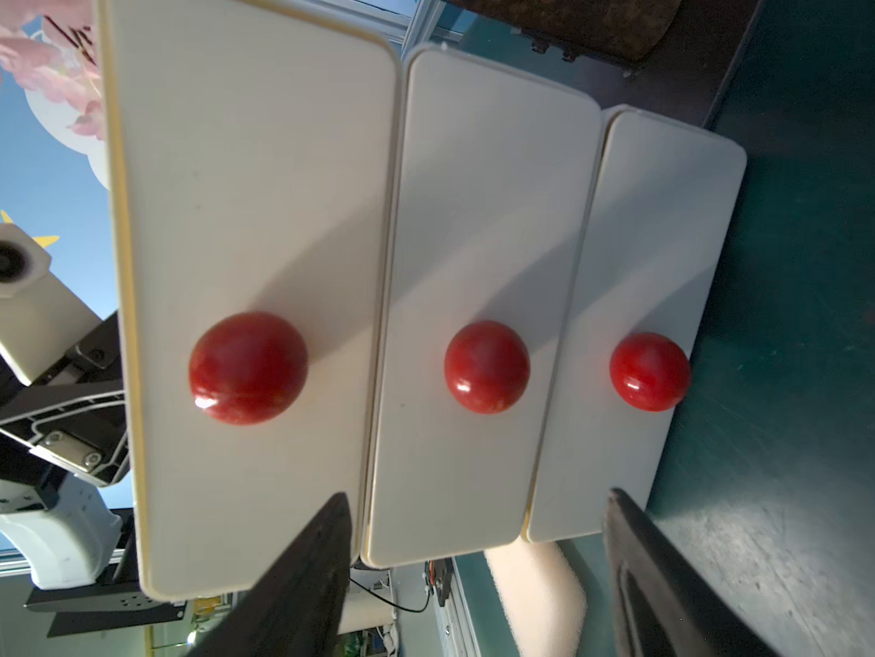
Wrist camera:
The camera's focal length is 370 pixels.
I'm wondering whether one of the red knobs is less wide than 2.4 inches. Yes or no? Answer: yes
What's the distance to the red knobs from the camera position (inches)? Answer: 4.9 inches.
